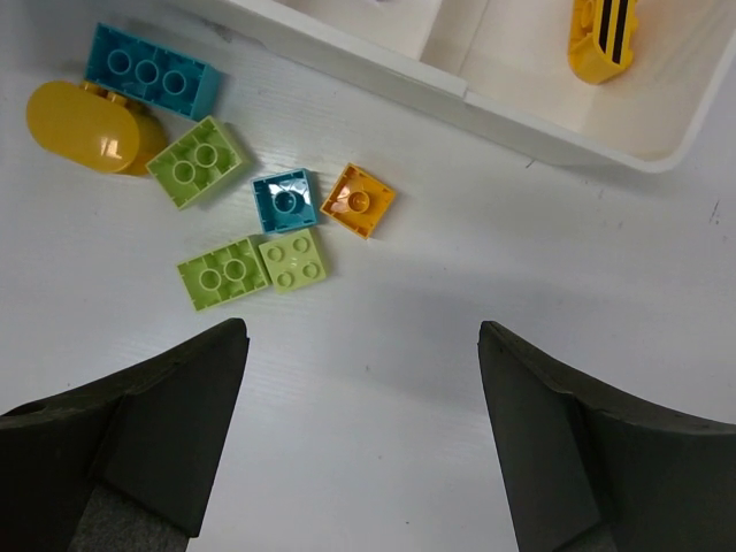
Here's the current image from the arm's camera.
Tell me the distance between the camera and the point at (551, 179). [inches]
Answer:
10.6 in
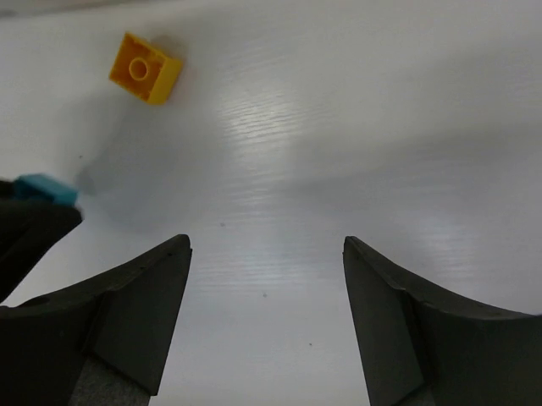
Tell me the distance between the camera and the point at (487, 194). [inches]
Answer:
7.8 in
